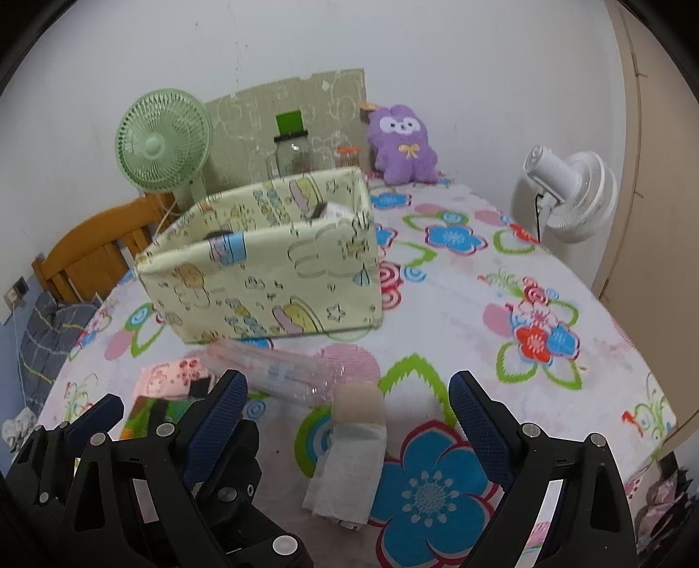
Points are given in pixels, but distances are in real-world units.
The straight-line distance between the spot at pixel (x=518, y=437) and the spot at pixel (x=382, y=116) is 62.8 cm.
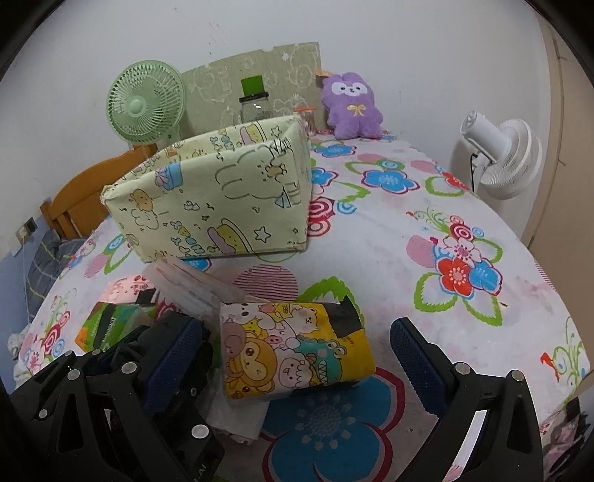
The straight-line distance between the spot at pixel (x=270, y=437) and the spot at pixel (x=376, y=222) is 20.1 cm.
